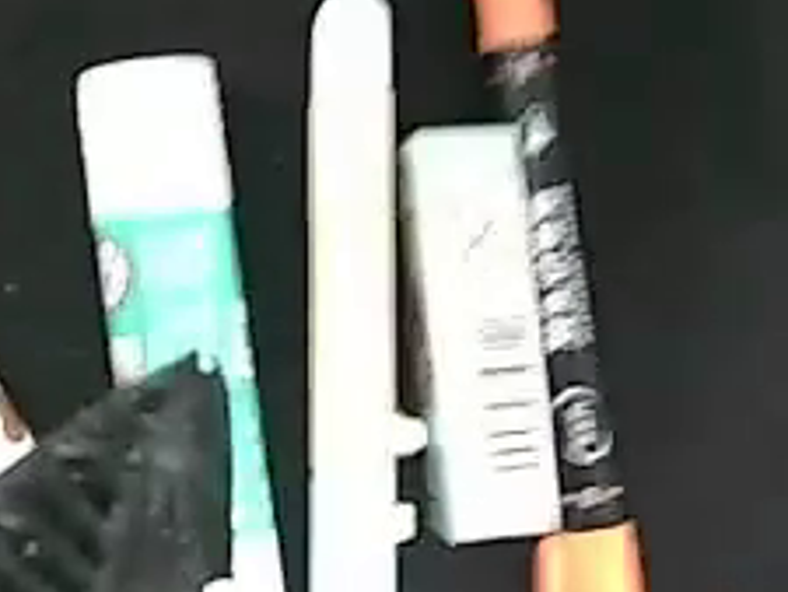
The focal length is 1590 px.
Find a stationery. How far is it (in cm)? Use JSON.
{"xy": [460, 345], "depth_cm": 23.5}
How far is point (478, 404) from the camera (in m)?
0.234
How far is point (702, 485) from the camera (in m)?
0.252
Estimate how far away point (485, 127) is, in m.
0.244
